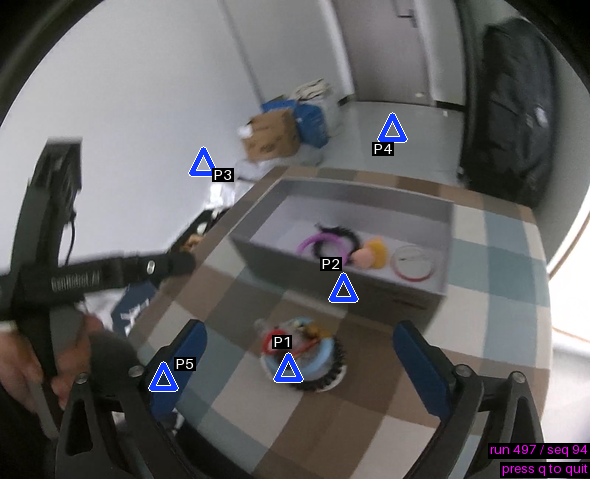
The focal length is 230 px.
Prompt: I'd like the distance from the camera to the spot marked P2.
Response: 0.161 meters

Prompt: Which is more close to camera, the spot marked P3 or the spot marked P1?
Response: the spot marked P1

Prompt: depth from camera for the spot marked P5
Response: 0.059 meters

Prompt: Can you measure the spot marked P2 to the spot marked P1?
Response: 0.072 meters

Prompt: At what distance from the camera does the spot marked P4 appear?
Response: 1.386 meters

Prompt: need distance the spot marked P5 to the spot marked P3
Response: 1.137 meters

